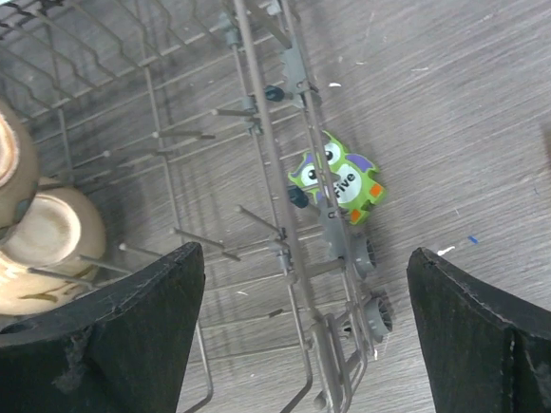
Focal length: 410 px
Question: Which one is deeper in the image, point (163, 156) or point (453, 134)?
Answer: Point (163, 156).

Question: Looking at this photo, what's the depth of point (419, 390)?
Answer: 0.297 metres.

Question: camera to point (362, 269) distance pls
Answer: 0.296 metres.

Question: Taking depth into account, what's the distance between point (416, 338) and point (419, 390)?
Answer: 0.039 metres.

